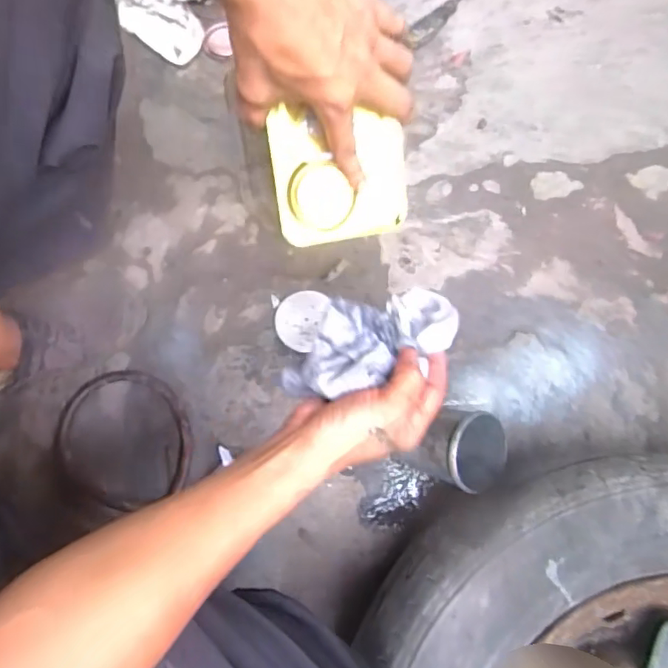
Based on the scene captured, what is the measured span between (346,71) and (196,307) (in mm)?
405

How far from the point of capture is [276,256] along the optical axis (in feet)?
2.31

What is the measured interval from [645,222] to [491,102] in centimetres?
27.8

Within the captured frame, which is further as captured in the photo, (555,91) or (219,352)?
(555,91)

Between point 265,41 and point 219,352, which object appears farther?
point 219,352

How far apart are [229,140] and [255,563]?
1.837 feet

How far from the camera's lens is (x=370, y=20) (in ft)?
1.17

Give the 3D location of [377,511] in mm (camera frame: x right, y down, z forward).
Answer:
(51, 207, 629)

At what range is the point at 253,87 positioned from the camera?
1.171ft

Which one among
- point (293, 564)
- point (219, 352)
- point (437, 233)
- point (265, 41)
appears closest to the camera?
point (265, 41)

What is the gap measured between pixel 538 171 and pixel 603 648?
0.59m

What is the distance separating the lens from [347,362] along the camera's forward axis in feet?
1.40

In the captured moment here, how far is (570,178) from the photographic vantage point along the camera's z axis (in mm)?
770

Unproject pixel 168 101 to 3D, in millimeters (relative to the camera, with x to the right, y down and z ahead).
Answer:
(-238, -336, 782)

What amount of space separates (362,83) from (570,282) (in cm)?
48.7

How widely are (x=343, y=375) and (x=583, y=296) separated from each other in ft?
1.49

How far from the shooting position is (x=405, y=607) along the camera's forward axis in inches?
18.03

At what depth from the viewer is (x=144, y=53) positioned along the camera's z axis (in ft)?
2.63

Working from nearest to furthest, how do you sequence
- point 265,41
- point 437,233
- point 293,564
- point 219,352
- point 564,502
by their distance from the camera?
point 265,41, point 564,502, point 293,564, point 219,352, point 437,233

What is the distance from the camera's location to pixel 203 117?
0.78 meters

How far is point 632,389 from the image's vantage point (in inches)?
26.74

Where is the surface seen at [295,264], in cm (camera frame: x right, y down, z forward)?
(-5.0, -8.8, 69.2)

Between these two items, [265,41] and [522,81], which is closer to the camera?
[265,41]
